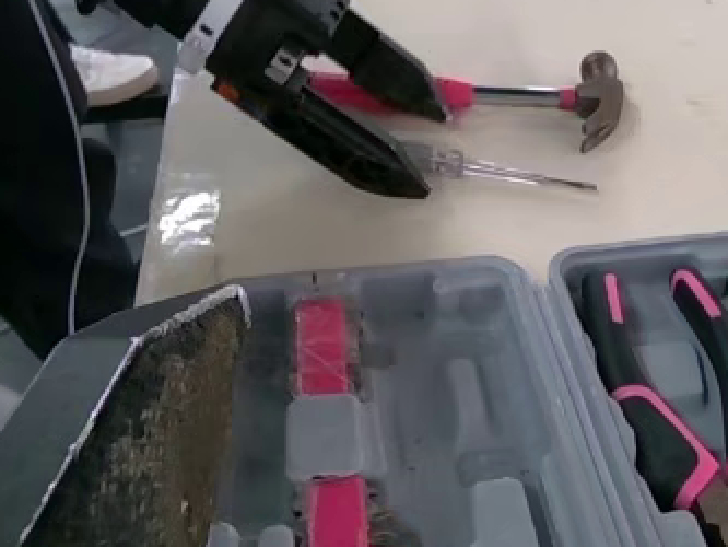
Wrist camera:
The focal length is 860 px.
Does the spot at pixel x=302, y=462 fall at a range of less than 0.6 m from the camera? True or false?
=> True
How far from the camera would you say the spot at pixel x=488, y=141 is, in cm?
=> About 41.3 cm
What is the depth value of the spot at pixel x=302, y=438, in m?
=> About 0.264 m
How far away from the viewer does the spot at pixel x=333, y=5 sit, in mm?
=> About 357 mm
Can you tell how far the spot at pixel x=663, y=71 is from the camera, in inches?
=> About 18.3 in
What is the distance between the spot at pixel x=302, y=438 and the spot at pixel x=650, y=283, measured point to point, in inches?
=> About 5.5 in
